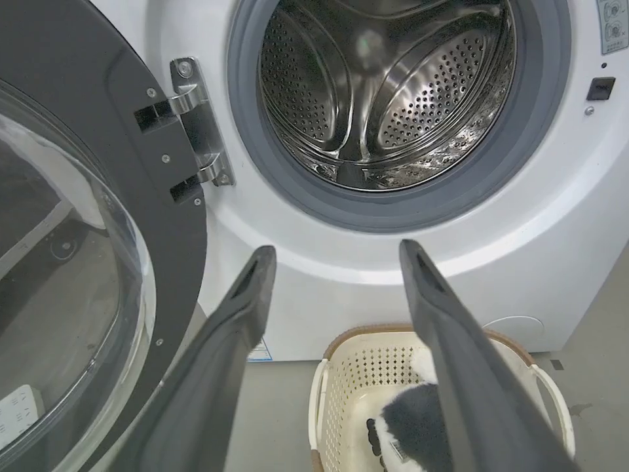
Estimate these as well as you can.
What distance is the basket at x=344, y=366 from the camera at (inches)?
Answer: 20.5 inches.
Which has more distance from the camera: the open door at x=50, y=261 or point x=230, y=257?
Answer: Point x=230, y=257.
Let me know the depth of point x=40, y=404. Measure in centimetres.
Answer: 29.3 centimetres.
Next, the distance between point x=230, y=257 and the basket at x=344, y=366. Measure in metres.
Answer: 0.255 metres.
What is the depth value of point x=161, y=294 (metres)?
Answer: 0.336 metres.
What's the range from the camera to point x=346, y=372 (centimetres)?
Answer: 53.3 centimetres.
